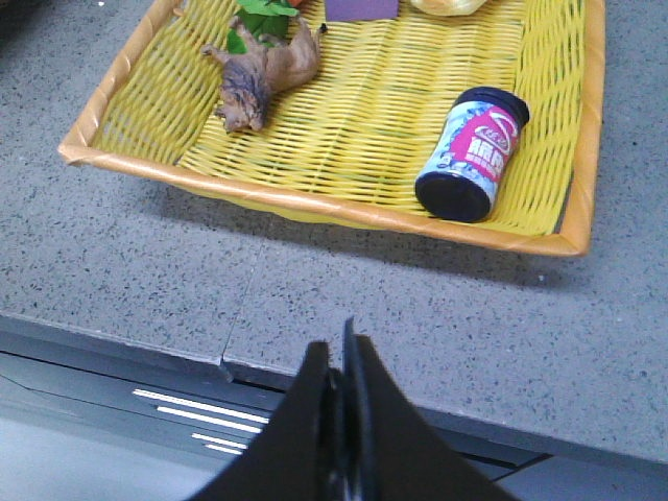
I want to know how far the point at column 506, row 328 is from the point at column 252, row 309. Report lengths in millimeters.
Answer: 150 mm
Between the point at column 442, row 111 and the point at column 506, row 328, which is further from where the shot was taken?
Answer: The point at column 442, row 111
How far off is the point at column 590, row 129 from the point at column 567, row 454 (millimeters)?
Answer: 180 mm
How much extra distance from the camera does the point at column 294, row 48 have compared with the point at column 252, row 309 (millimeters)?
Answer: 70 mm
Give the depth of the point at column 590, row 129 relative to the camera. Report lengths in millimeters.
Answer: 294 mm
